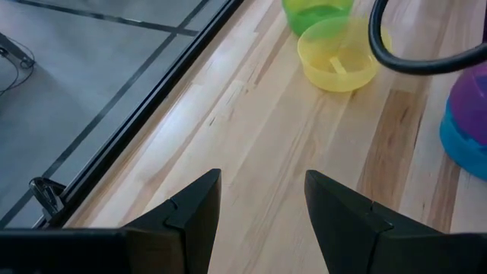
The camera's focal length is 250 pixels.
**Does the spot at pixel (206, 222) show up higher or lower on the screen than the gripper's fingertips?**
lower

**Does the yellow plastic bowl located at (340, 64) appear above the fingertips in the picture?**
yes

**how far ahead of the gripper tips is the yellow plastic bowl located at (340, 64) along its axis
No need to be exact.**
29 cm

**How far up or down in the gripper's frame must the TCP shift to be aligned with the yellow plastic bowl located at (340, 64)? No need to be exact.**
up 4 cm

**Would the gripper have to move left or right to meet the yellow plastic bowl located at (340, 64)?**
right

